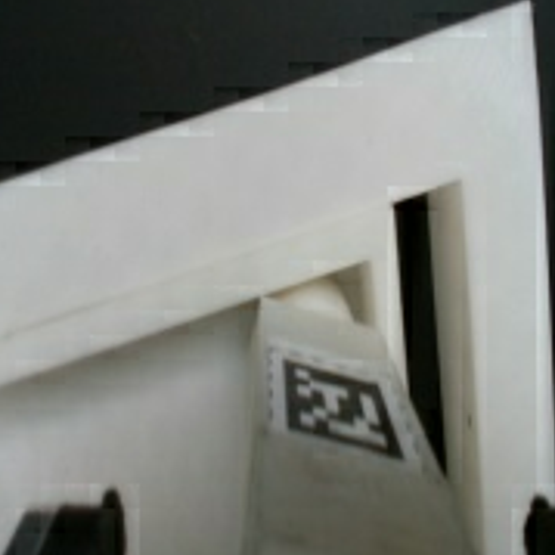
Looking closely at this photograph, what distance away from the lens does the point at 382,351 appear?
10.9 centimetres

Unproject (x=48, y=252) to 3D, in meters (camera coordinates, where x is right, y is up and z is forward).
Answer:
(-0.053, 0.003, 0.116)

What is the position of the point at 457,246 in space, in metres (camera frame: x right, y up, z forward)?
(0.046, 0.004, 0.124)

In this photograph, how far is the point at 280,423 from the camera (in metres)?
0.08

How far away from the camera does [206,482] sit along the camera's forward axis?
0.508 feet

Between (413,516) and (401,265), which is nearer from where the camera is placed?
(413,516)

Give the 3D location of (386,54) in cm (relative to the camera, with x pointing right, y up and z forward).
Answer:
(2.5, 2.9, 11.2)

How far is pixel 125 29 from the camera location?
0.456 ft

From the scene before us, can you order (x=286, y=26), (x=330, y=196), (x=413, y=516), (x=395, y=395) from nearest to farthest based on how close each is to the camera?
1. (x=413, y=516)
2. (x=395, y=395)
3. (x=330, y=196)
4. (x=286, y=26)

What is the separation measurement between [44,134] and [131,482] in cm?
6.3

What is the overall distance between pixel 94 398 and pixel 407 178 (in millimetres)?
100

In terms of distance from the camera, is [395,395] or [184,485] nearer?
[395,395]

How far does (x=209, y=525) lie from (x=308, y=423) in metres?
0.09

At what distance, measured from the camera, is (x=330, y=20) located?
0.458 ft

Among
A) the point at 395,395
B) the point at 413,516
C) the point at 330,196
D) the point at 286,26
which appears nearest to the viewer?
the point at 413,516

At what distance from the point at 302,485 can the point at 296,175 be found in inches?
2.21

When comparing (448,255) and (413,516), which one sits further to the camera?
(448,255)

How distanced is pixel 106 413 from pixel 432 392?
0.10 m

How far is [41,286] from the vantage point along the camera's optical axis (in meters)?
0.12

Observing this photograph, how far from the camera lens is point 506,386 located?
0.12m

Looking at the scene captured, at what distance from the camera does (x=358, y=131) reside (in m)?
0.11

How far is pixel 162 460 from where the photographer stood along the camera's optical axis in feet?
0.50
